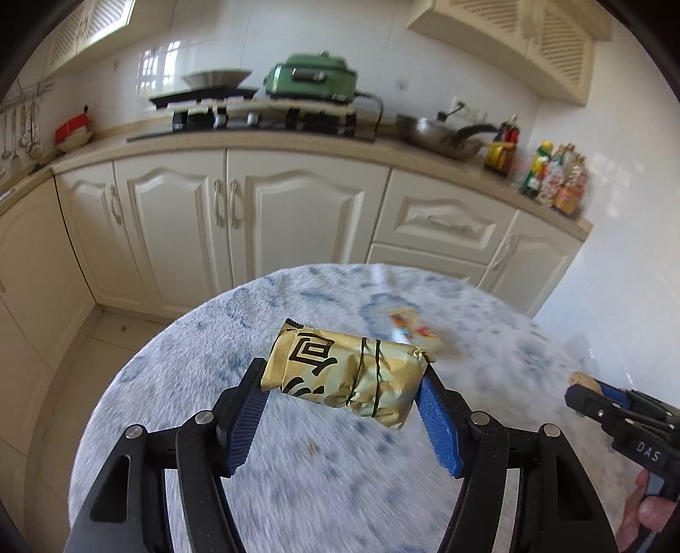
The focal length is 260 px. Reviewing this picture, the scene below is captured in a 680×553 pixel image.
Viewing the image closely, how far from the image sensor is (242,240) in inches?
24.69

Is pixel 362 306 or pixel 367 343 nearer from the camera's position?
pixel 367 343

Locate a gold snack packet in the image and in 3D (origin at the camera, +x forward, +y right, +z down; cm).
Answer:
(344, 372), at (10.3, 0.1, 3.0)

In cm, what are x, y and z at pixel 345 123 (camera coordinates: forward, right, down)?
(68.9, 1.2, -53.9)

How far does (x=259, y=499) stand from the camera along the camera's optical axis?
110mm

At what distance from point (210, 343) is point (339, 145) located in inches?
18.27

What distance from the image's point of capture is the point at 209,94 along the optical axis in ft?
1.58

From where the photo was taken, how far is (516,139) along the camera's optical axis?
2.450 feet

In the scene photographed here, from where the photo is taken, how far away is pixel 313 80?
449 mm

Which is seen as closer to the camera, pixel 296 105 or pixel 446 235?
pixel 296 105

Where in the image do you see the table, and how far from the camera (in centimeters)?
(255, 489), 11.4 centimeters

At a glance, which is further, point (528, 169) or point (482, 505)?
point (528, 169)

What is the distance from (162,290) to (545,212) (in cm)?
119.5

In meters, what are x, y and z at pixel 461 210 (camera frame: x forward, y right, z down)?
(0.568, 0.290, -0.212)

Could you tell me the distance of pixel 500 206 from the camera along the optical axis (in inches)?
21.75

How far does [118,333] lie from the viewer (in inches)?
33.70

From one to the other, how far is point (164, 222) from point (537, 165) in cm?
124.3

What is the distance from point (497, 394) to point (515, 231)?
0.60m

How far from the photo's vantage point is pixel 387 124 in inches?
31.89
